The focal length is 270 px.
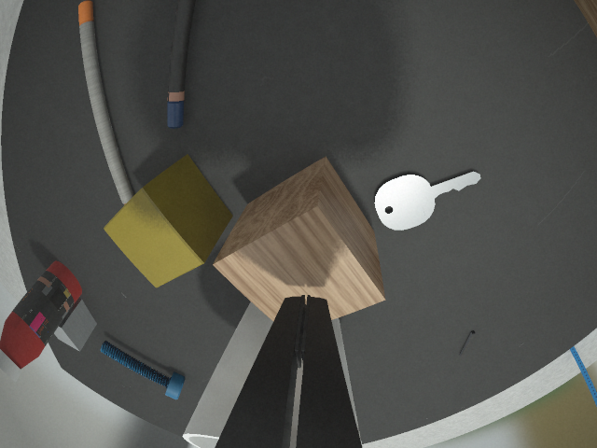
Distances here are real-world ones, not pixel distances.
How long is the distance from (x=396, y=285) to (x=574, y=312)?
0.643 feet

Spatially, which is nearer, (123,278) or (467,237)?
(467,237)

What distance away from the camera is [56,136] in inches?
4.92

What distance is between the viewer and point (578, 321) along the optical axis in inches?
6.09

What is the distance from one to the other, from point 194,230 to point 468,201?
125 mm

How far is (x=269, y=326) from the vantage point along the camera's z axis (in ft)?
0.436

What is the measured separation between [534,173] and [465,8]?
8.7 cm

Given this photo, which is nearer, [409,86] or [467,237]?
[409,86]

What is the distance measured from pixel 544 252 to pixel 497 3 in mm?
146

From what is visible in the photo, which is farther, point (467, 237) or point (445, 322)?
point (445, 322)

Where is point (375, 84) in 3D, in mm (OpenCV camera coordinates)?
(29, -55, 95)

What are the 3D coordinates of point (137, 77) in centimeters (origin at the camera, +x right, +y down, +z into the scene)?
(-7.9, -6.9, 10.3)

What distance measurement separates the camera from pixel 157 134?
11.8 cm

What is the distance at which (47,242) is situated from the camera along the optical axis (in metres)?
0.182

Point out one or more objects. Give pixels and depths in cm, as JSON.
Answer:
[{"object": "block", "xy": [304, 246], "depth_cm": 8.5}, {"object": "bottle", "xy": [49, 314], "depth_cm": 16.2}, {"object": "pen", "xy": [101, 101], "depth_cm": 10.6}, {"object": "bolt", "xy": [145, 371], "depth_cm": 24.2}, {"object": "cube", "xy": [170, 223], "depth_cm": 9.7}, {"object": "key", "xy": [414, 197], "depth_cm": 11.5}]

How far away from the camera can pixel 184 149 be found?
121 mm

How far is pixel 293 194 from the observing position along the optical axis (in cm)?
9.9

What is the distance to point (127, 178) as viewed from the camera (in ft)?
0.430
